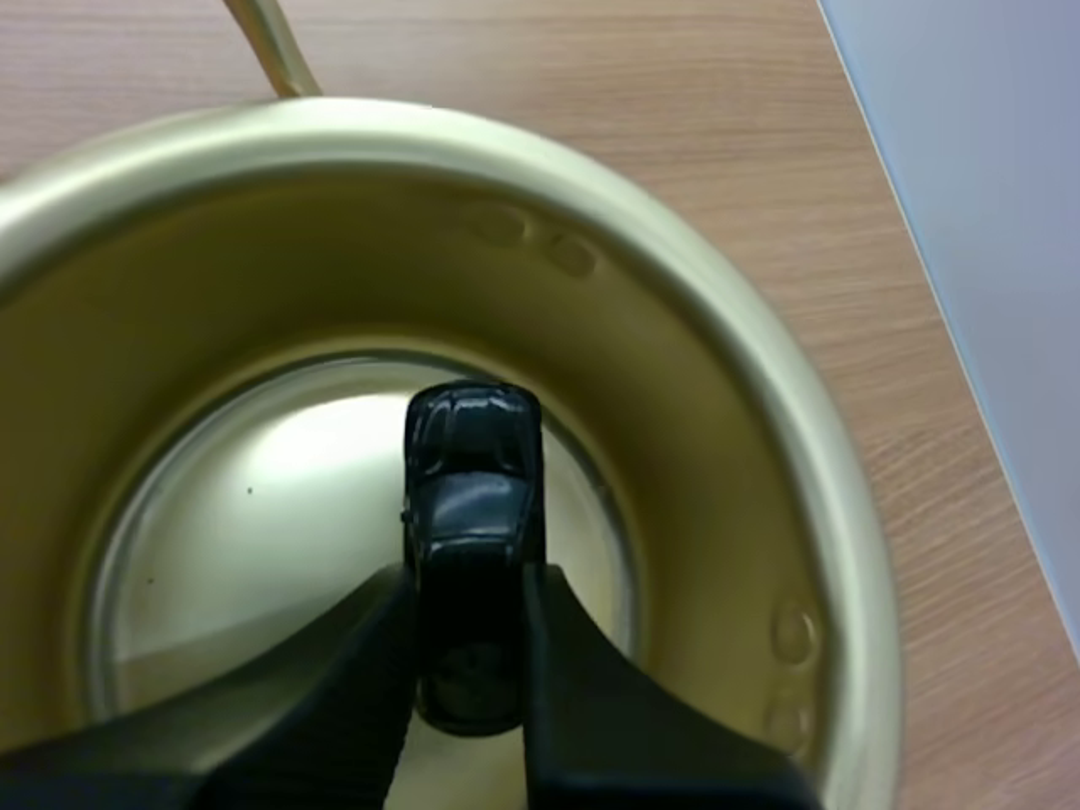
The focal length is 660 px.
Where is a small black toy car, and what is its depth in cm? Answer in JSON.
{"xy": [475, 508], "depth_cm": 11.3}
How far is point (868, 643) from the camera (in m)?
0.108
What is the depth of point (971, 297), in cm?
21.3
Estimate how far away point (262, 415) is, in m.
0.157
